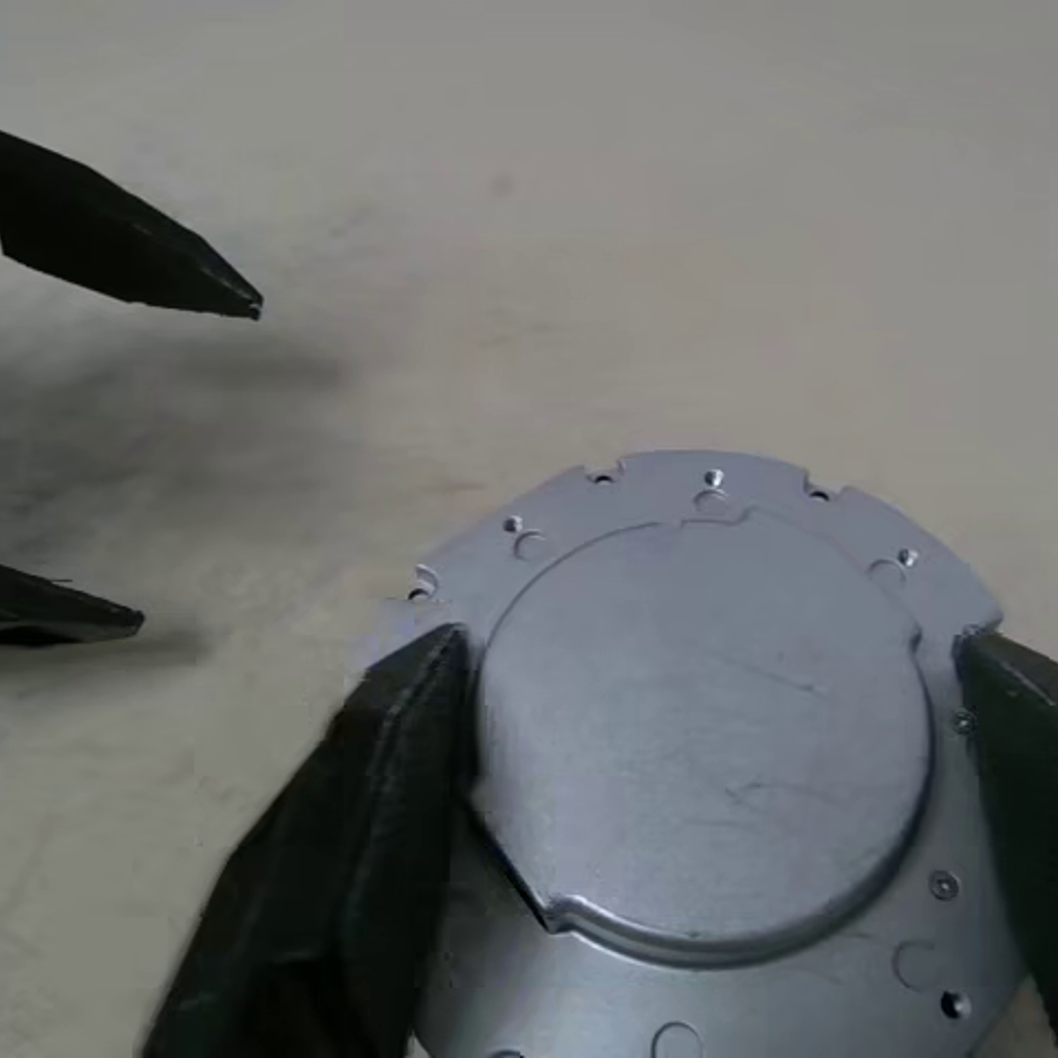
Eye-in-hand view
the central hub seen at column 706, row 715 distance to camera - 10 centimetres.
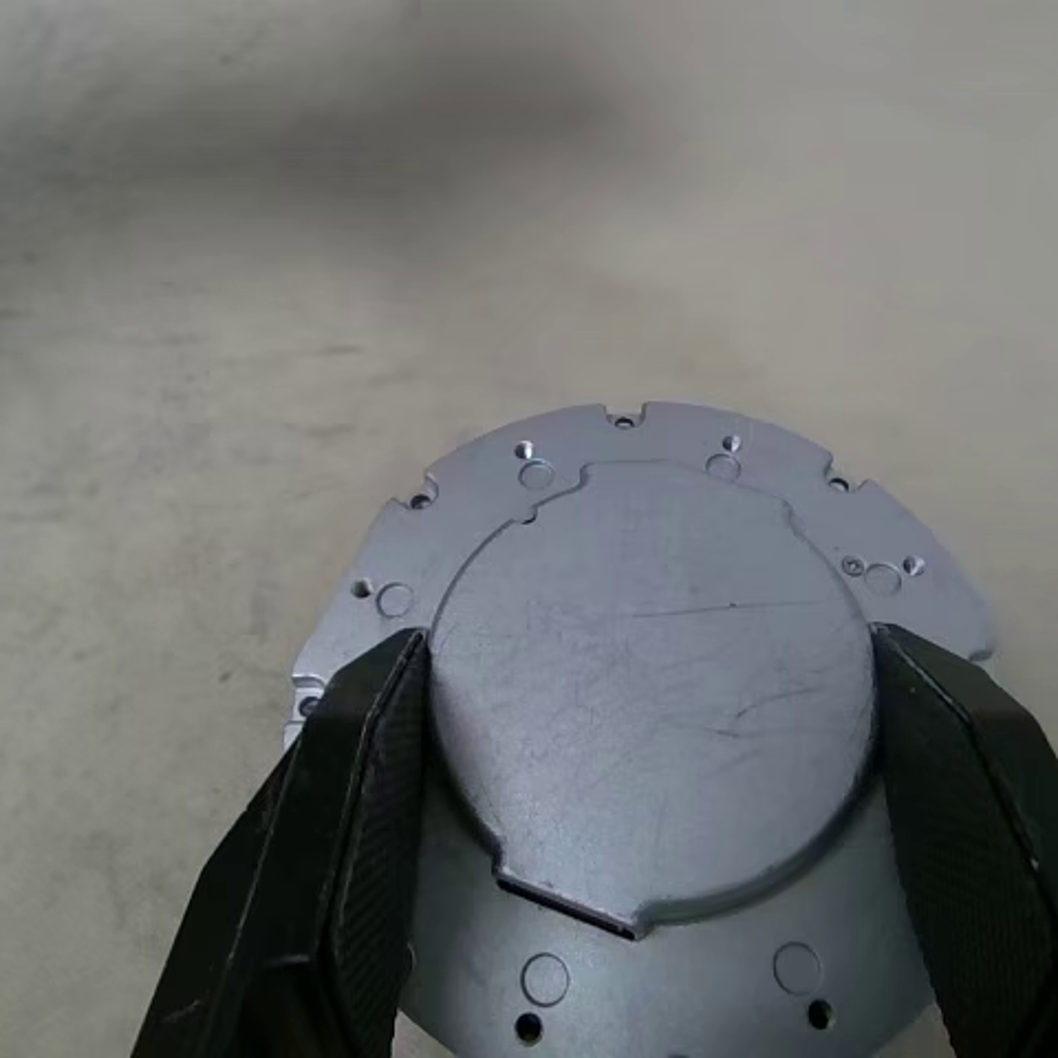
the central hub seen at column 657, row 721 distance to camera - 10 centimetres.
